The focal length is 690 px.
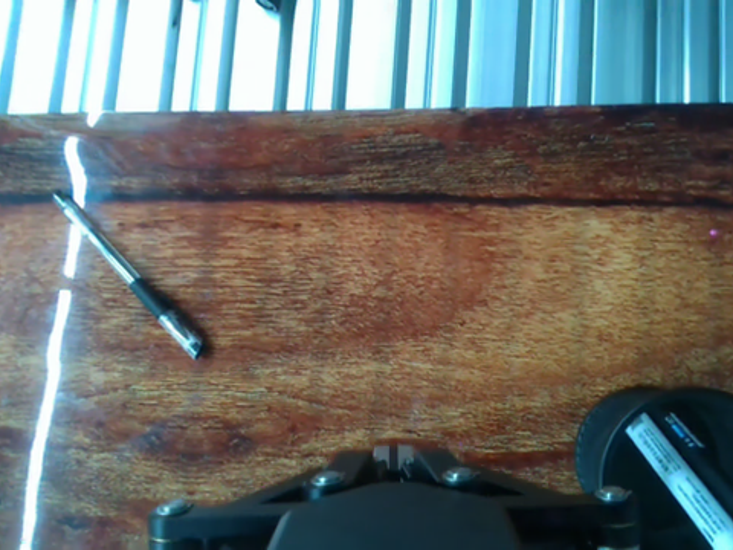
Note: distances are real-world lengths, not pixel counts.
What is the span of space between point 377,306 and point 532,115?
15.6cm

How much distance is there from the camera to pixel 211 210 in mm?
460

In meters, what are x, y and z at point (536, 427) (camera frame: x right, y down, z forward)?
(0.102, 0.091, 0.409)

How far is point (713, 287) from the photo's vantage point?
402mm

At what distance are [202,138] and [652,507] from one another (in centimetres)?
35.7

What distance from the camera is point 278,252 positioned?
44.9 centimetres

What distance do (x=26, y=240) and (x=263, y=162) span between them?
16.8 centimetres

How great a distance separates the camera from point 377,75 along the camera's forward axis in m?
0.456

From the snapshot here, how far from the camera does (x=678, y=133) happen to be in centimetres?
41.7

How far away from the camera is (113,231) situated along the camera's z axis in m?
0.469

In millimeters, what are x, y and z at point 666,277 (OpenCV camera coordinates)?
(181, 1, 407)

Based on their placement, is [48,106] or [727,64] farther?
[48,106]

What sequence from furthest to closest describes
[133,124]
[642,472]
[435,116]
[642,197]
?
1. [133,124]
2. [435,116]
3. [642,197]
4. [642,472]

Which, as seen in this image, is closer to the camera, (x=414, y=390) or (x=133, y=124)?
(x=414, y=390)

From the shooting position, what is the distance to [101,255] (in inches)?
18.38

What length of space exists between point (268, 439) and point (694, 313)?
0.884ft

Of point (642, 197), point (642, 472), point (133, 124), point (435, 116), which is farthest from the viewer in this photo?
point (133, 124)

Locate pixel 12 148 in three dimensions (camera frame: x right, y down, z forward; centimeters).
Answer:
(-24.1, -8.6, 48.8)

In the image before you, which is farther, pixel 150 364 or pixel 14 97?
pixel 14 97

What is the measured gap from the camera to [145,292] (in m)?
0.450

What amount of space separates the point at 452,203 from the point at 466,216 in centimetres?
1.2

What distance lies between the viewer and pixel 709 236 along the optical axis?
406 mm

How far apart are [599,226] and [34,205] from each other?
0.372 metres
